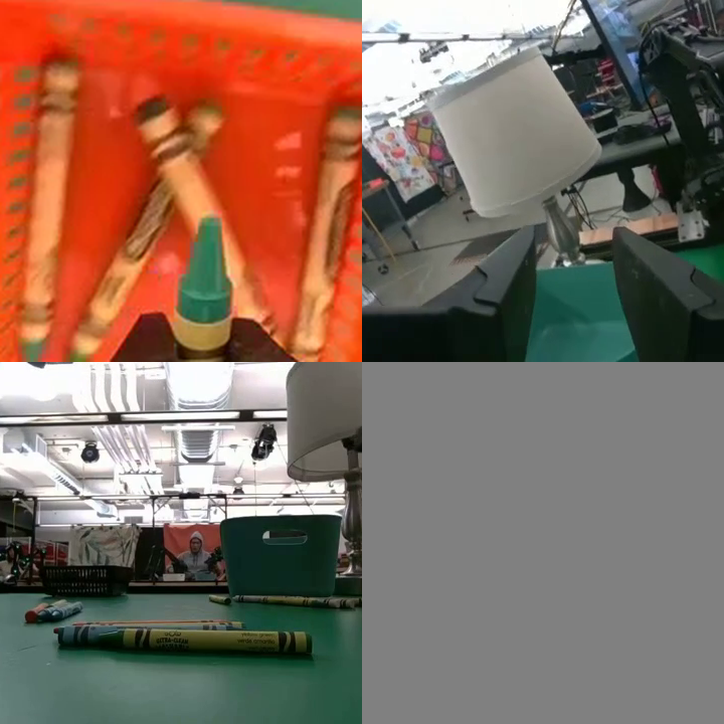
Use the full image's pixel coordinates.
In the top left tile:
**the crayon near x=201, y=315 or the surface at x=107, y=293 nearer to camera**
the crayon near x=201, y=315

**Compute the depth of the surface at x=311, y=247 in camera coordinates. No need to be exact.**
18 cm

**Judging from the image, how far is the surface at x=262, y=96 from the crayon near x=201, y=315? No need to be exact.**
10 cm

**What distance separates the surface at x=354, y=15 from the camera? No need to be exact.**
18 cm

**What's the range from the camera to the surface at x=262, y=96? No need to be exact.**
18 cm

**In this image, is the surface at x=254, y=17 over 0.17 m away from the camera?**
no

